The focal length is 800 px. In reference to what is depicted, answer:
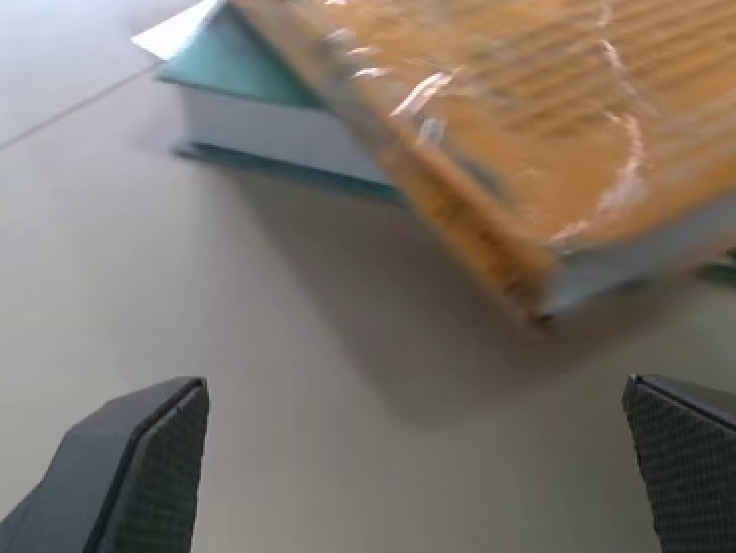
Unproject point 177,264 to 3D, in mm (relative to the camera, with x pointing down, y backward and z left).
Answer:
(-4, -259, 62)

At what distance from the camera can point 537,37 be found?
0.24 m

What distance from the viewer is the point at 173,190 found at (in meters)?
0.28

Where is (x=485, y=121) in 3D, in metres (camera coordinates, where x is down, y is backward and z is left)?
(-0.041, -0.216, -0.031)

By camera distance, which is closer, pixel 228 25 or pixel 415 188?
pixel 415 188

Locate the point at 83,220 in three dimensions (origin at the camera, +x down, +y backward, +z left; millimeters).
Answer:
(-19, -274, 99)

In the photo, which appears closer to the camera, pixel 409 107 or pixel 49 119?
pixel 409 107

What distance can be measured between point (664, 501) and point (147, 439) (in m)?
0.06

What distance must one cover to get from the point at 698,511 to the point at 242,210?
214 millimetres

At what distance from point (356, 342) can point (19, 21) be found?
237 millimetres

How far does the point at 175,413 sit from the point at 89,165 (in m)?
0.23

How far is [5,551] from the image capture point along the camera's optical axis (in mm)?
61

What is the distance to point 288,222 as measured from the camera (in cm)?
27.2

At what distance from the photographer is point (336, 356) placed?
23.1 centimetres

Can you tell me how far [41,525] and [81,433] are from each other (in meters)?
0.01

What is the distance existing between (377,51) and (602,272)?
94mm

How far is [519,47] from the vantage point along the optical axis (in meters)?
0.24

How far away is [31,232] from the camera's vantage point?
0.27 metres

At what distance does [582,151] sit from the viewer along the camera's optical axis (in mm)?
208

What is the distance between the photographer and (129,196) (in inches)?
11.07
